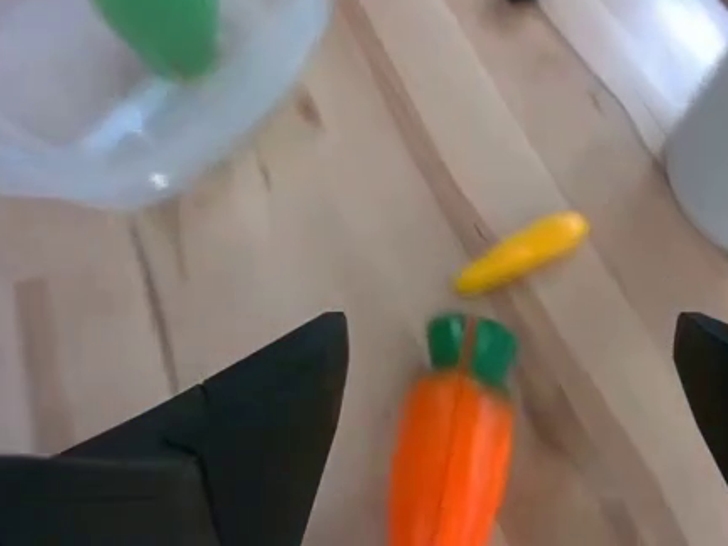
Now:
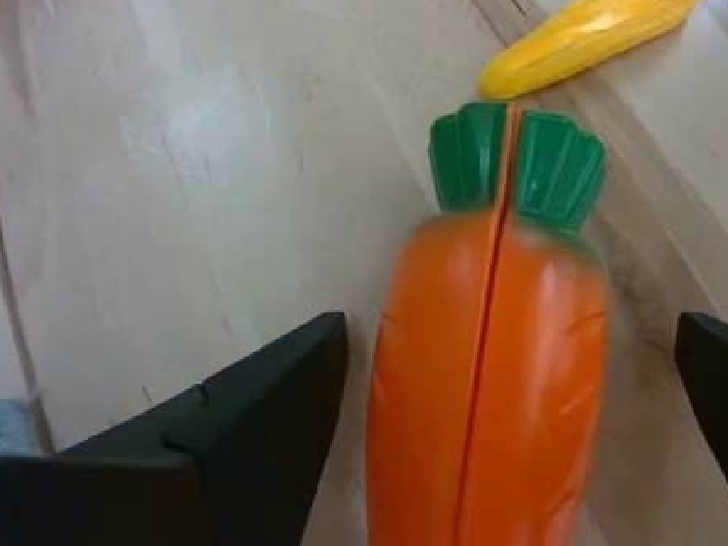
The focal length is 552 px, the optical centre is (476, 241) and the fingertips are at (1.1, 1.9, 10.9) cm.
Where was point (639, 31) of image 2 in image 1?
[547, 258]
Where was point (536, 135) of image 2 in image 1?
[482, 333]
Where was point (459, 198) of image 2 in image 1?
[442, 363]
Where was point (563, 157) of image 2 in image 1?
[496, 345]
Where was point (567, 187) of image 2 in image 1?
[496, 360]
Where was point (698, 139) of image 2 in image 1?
[577, 321]
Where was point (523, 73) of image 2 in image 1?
[481, 282]
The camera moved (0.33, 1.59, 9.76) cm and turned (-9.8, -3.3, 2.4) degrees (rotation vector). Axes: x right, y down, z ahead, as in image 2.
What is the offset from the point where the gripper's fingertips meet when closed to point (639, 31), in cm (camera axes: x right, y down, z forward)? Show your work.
Match in image 1: (547, 258)
Lens distortion: small
Corrected for the turn = (547, 258) rotated by (9.8, 3.3, -2.4) degrees = (579, 159)
Parallax in y = 159 - 31 = 128 px
Pixels from centre = 159 - 241 = -82 px
Depth = (focal length * move down - pixels from centre * move ahead) / parallax = (552 * 1.59 - (-82) * 9.76) / 128 = (877.68 - (-800.32)) / 128 = 1678 / 128 = 13.1 cm
Right of the camera = (x - centre x) * depth / focal length = (639 - 476) * 13.1 / 552 = 3.9 cm
Down from the camera = (y - centre y) * depth / focal length = (31 - 241) * 13.1 / 552 = -5.0 cm
Offset = (right, down, depth) - fingertips = (3.9, -5.0, 13.1) - (1.1, 1.9, 10.9) = (2.8, -6.9, 2.2) cm
Between the fingers? no
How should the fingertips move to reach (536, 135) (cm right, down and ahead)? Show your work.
Match in image 1: (482, 333)
Lens distortion: small
Corrected for the turn = (482, 333) rotated by (9.8, 3.3, -2.4) degrees = (515, 237)
Parallax in y = 237 - 135 = 102 px
Pixels from centre = 237 - 241 = -4 px
Depth = (focal length * move down - pixels from centre * move ahead) / parallax = (552 * 1.59 - (-4) * 9.76) / 102 = (877.68 - (-39.04)) / 102 = 916.72 / 102 = 9.0 cm
Right of the camera = (x - centre x) * depth / focal length = (536 - 476) * 9.0 / 552 = 1.0 cm
Down from the camera = (y - centre y) * depth / focal length = (135 - 241) * 9.0 / 552 = -1.7 cm
Offset = (right, down, depth) - fingertips = (1.0, -1.7, 9.0) - (1.1, 1.9, 10.9) = (-0.1, -3.6, -1.9) cm
Between the fingers? no
